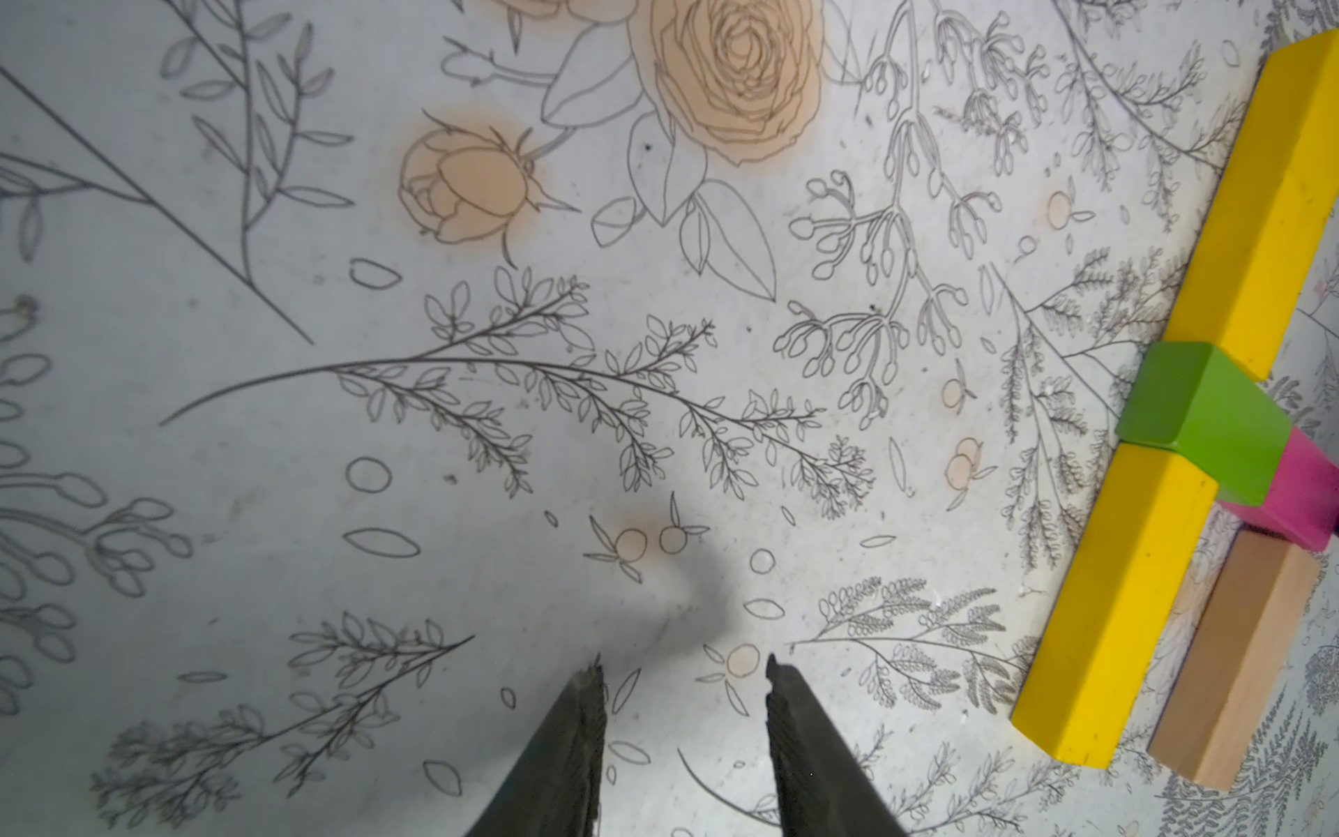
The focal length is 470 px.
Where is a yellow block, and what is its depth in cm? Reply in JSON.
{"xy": [1155, 501], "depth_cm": 13.5}
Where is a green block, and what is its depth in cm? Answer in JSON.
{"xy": [1197, 411], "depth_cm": 13.4}
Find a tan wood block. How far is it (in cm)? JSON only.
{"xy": [1211, 765], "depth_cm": 17.3}
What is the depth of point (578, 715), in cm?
8.0
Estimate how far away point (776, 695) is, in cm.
8.2
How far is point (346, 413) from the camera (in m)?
0.076
